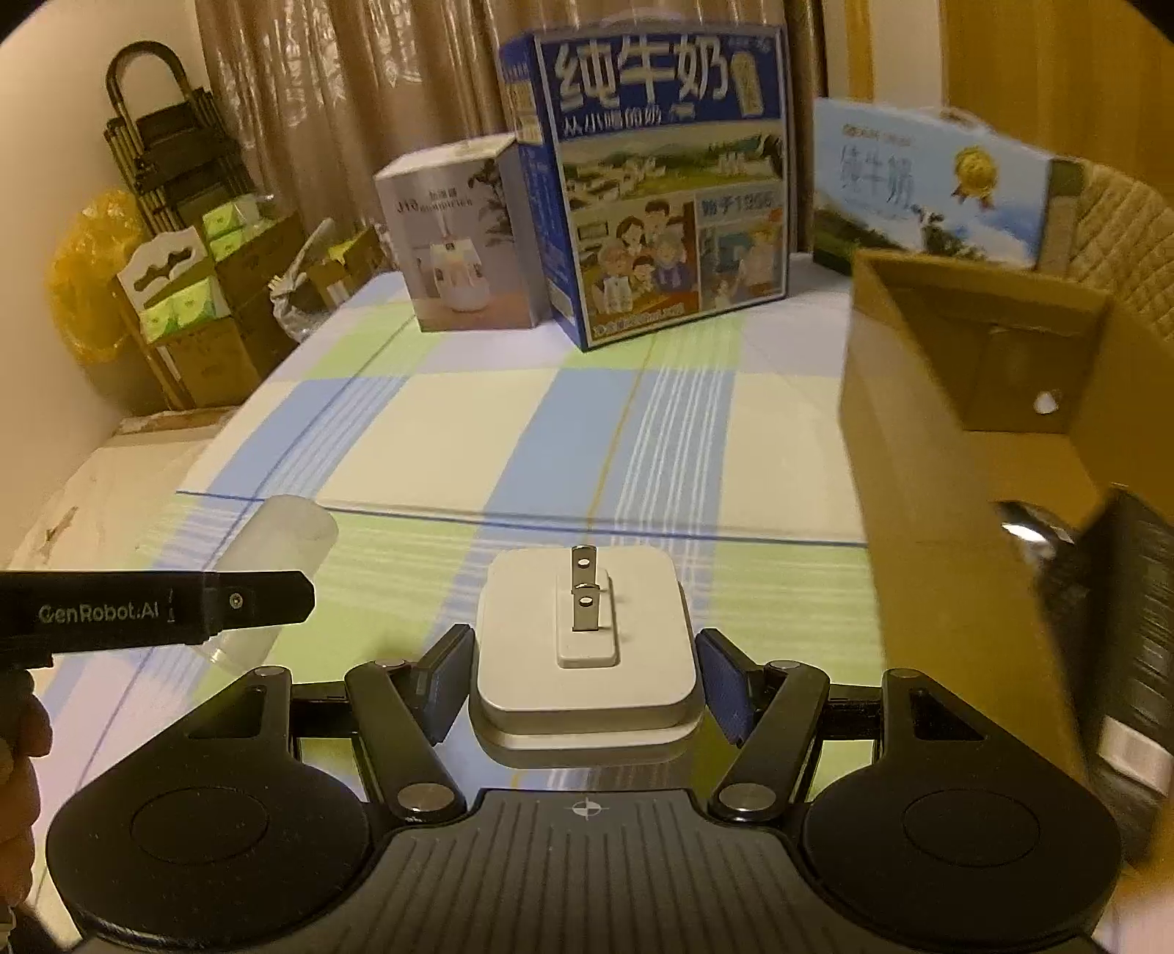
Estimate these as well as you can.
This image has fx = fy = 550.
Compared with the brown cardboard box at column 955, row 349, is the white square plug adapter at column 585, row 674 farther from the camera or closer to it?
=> closer
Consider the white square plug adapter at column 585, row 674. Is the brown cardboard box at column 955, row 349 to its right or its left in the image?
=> right
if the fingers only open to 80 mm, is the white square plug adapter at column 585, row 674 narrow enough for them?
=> yes
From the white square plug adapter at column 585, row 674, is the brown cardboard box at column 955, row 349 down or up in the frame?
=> up
